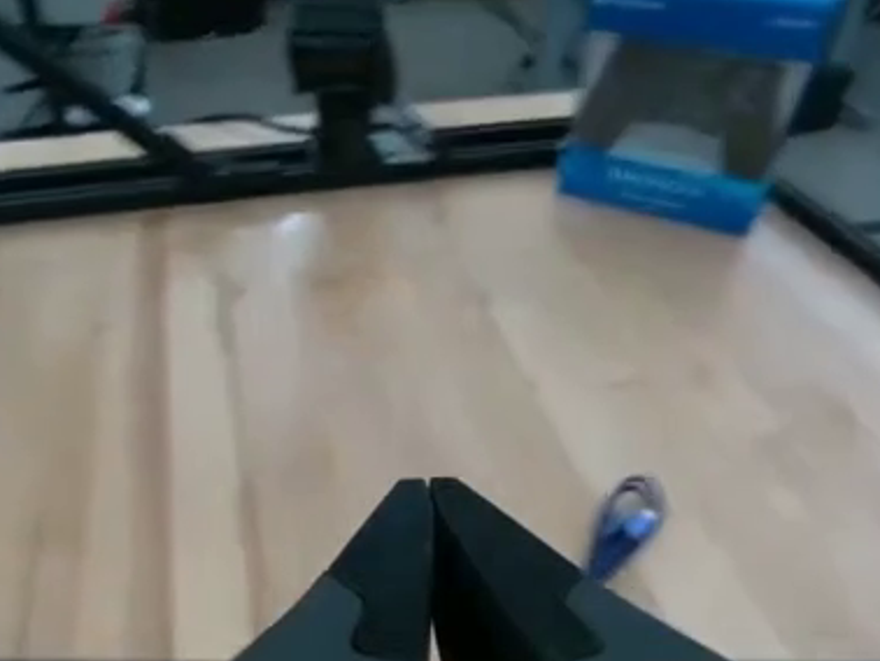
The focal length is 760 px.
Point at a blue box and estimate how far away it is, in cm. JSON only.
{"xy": [711, 38], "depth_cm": 55.4}
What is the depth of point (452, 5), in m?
3.623
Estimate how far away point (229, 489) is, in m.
0.428
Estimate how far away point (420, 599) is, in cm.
7.0
